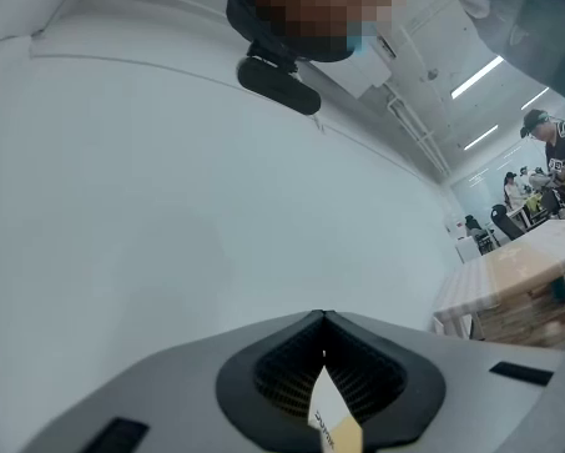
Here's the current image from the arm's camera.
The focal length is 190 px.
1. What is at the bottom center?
It is a black gripper with ridged inner surfaces and a pale, pointed item with a yellow part between its fingers.
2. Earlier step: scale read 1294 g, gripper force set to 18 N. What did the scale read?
1294 g
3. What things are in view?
Black gripper fingers, white wall, tables, people, chairs, ceiling lights
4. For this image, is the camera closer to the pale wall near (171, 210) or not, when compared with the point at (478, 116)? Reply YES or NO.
YES
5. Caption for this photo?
A gripper camera's tilted view of a white wall, with people working at tables in the background.
